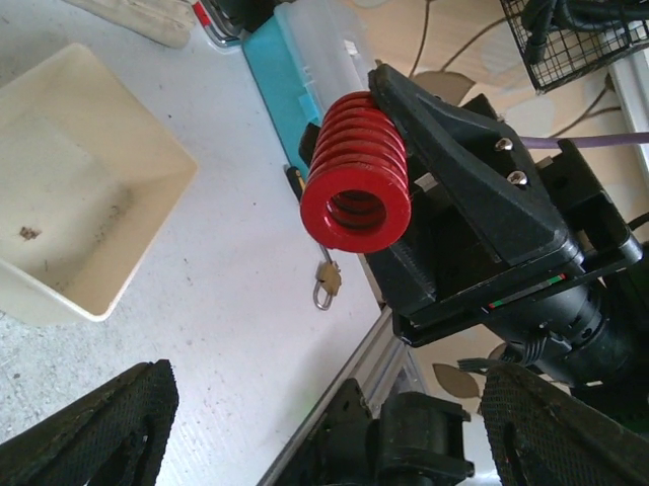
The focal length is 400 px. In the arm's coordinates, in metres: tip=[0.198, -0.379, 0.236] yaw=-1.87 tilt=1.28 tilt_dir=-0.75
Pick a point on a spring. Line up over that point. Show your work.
Spring: at (355, 172)
Going straight down, the gripper lands: left of the image
Error right in the image ≈ -0.021 m (as if seen from straight overhead; perspective puts the point's pixel right of the landing spot)
Error up in the image ≈ 0.043 m
Image right, in the arm's axes = (cos(yaw), sin(yaw)) = (cos(-1.87), sin(-1.87)) = (-0.295, -0.956)
Image up, in the arm's axes = (-sin(yaw), cos(yaw)) = (0.956, -0.295)
Move = error right · image right + error up · image up = -0.021 · (-0.295, -0.956) + 0.043 · (0.956, -0.295) = (0.047, 0.007) m
New position = tip + move = (0.198, -0.379) + (0.047, 0.007) = (0.245, -0.372) m
Distance to move = √(0.047² + 0.007²) = 0.048 m
Lined up before moving (within 0.02 m)? 0.048 ≥ 0.02, so no
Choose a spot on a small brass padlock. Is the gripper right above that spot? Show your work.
Small brass padlock: at (325, 287)
Going straight down, the gripper lands: left of the image
Error right in the image ≈ 0.291 m
Error up in the image ≈ 0.226 m
Image right, in the arm's axes = (cos(yaw), sin(yaw)) = (cos(-1.87), sin(-1.87)) = (-0.295, -0.956)
Image up, in the arm's axes = (-sin(yaw), cos(yaw)) = (0.956, -0.295)
Move = error right · image right + error up · image up = 0.291 · (-0.295, -0.956) + 0.226 · (0.956, -0.295) = (0.130, -0.345) m
New position = tip + move = (0.198, -0.379) + (0.130, -0.345) = (0.328, -0.724) m
Distance to move = √(0.130² + (-0.345)²) = 0.369 m
Lined up (within 0.02 m)? 0.369 ≥ 0.02, so no
